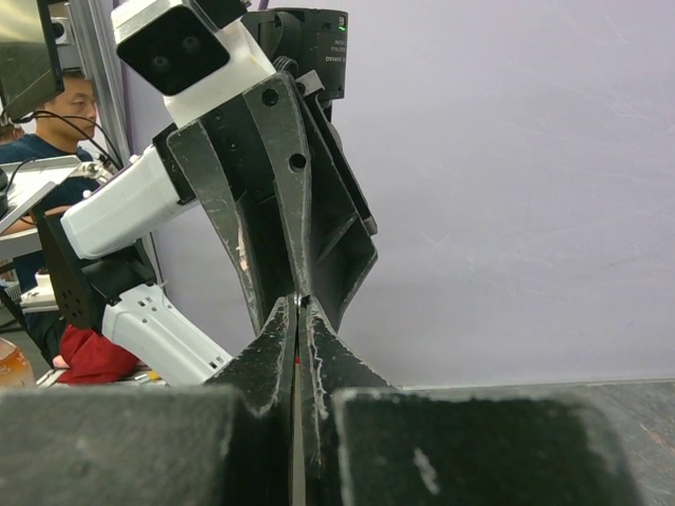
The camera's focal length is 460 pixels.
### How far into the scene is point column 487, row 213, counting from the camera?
approximately 67.3 cm

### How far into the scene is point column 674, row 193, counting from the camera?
approximately 64.6 cm

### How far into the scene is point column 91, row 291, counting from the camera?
approximately 44.1 cm

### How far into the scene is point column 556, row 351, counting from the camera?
approximately 73.0 cm

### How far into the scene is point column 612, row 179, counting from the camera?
approximately 64.7 cm

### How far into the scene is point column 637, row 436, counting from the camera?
approximately 55.3 cm

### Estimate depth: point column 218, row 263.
approximately 72.5 cm

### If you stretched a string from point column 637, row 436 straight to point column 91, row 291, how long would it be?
approximately 63.2 cm

